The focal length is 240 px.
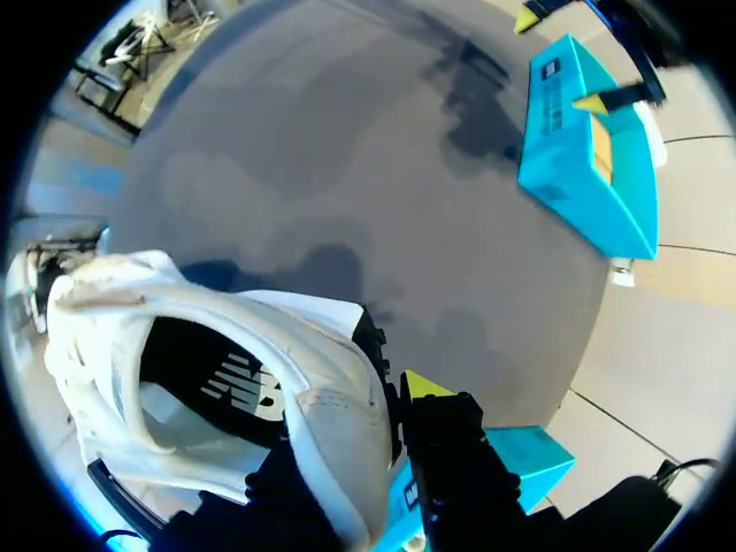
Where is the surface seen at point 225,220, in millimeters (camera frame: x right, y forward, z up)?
(-199, 250, 79)

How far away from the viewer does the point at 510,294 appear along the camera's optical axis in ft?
1.073

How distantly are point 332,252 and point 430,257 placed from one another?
120 millimetres

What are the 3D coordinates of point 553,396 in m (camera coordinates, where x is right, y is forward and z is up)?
(0.366, 0.388, -0.245)

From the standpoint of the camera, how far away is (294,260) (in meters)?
0.273

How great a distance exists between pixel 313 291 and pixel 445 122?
0.290 metres

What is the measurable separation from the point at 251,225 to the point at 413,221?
200 mm

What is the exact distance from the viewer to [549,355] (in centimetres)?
36.3

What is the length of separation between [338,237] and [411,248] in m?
0.089

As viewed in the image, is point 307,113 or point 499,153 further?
point 499,153

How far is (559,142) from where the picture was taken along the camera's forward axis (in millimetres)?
218

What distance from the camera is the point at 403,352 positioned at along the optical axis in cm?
31.2

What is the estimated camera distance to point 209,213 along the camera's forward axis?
24.4 centimetres

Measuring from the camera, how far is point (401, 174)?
10.97 inches

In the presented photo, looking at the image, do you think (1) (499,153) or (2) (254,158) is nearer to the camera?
(2) (254,158)

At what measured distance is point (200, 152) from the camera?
22.6 centimetres

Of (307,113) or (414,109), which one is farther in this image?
(414,109)
